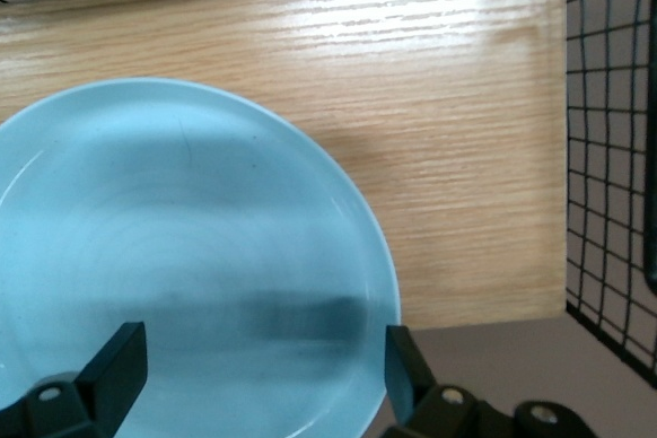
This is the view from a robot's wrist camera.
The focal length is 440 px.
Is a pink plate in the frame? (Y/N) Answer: N
Does the photo show a plate? (Y/N) Answer: Y
